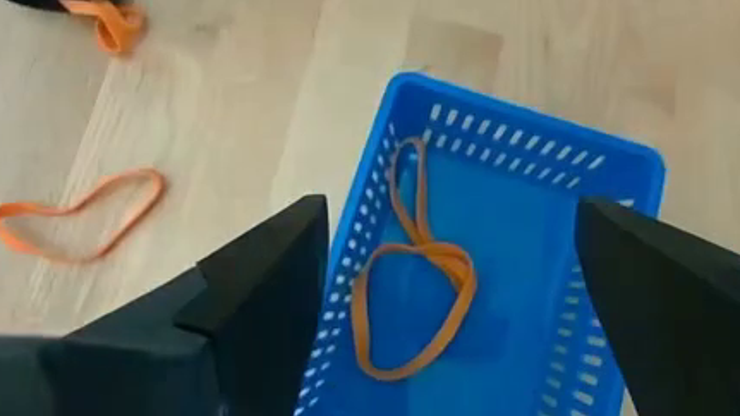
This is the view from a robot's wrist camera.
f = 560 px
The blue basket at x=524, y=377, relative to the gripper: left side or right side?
Right
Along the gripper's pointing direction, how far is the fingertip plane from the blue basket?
About 9.6 centimetres
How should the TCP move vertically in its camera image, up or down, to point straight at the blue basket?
Down
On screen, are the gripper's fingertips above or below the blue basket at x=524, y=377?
Above
